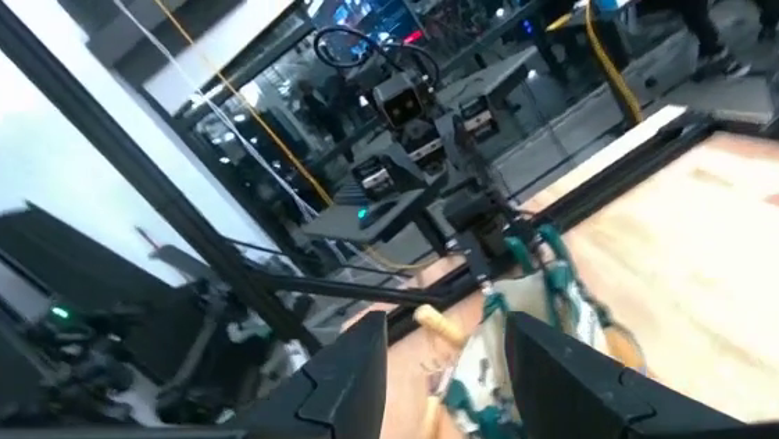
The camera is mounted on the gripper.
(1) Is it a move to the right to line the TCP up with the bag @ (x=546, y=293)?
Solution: yes
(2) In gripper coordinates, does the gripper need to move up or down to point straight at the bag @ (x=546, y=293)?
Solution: down
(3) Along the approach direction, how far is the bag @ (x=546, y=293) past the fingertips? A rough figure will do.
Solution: around 10 inches
